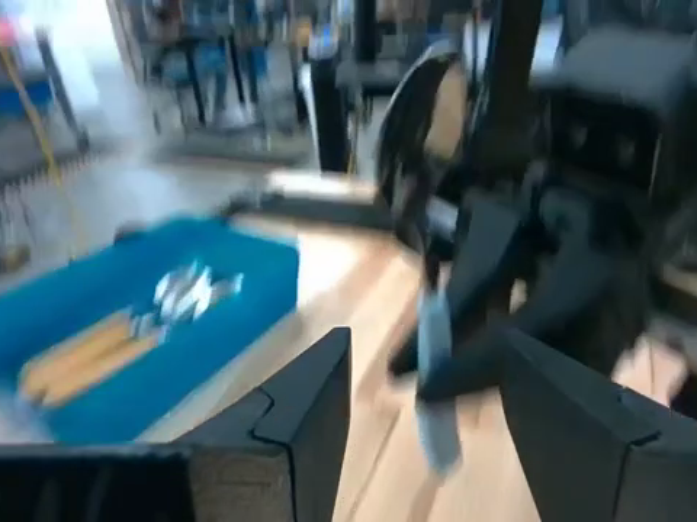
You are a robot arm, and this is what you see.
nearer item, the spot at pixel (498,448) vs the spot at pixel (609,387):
spot at pixel (609,387)
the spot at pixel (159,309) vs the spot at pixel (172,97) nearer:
spot at pixel (159,309)
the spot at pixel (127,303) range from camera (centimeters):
51.2
